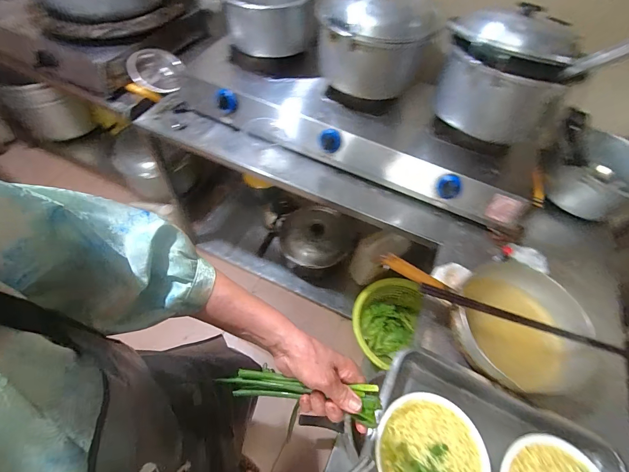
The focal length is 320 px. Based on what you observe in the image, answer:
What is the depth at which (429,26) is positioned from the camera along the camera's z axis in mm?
682

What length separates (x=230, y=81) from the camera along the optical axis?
0.915 meters

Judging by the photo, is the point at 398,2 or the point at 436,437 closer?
the point at 436,437

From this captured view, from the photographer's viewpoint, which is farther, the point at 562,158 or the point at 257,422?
the point at 257,422

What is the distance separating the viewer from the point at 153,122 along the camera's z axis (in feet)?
2.968

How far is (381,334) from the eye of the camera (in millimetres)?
1214

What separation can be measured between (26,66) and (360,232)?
125.4 cm

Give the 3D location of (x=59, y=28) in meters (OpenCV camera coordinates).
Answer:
(-0.726, -0.589, 0.915)

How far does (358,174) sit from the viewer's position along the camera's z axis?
84.7cm

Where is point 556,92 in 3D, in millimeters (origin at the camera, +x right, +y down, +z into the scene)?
(460, -272, 611)

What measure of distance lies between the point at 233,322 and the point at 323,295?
1020mm

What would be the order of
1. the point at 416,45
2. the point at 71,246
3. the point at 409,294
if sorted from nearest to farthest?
the point at 71,246
the point at 416,45
the point at 409,294

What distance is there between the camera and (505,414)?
21.72 inches

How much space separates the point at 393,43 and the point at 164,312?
2.168ft

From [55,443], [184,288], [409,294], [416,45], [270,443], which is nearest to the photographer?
[55,443]

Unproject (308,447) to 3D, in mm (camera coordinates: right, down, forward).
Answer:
(-19, 698, 1062)

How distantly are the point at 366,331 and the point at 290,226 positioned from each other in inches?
20.31

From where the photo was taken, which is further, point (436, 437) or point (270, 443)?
point (270, 443)

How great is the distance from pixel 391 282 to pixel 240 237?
0.716m

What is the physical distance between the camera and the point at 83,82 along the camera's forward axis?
954 millimetres

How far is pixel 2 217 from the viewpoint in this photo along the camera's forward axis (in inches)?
7.83

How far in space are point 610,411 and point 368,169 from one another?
2.238 ft

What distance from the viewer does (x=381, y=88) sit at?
2.507ft
